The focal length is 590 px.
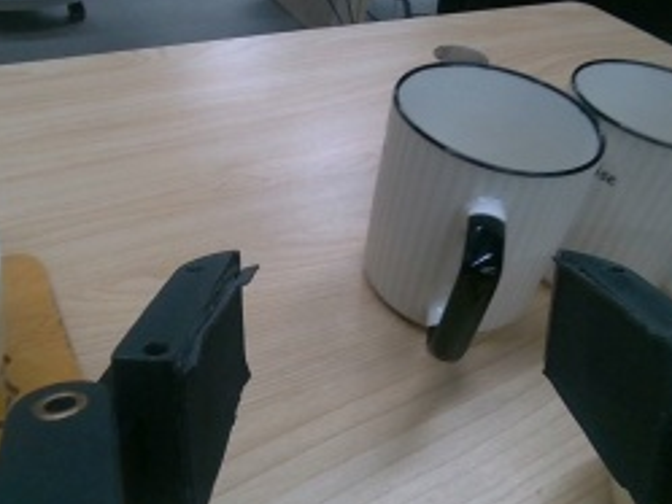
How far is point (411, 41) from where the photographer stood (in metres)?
0.521

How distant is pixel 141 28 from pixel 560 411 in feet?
6.119

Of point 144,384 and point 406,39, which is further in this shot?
point 406,39

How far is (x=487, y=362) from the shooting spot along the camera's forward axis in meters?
0.263

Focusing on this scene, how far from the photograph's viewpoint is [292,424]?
0.228 m

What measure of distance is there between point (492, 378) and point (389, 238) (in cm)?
7.7

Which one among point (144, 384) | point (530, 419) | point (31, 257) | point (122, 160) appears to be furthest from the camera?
point (122, 160)

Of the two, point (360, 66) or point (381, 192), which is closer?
point (381, 192)

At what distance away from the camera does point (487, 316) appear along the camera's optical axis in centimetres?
25.8

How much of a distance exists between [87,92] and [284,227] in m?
0.185

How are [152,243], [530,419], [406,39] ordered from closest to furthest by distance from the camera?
[530,419]
[152,243]
[406,39]

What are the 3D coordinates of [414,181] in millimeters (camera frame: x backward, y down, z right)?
(-226, -27, 30)

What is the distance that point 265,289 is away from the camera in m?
0.280

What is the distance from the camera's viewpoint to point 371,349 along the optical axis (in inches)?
10.27

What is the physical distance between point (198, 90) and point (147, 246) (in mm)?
164

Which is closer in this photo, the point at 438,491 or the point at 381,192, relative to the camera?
the point at 438,491

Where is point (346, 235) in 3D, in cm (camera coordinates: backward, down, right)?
(-31.6, -0.9, 0.6)

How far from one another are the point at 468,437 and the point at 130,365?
191 millimetres

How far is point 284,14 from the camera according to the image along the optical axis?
2.020 meters

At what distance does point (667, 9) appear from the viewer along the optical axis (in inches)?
52.68

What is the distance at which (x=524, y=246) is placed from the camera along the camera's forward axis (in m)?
0.229

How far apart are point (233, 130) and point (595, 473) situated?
0.917 feet

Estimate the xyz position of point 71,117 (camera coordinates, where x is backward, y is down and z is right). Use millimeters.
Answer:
(-369, -85, -166)
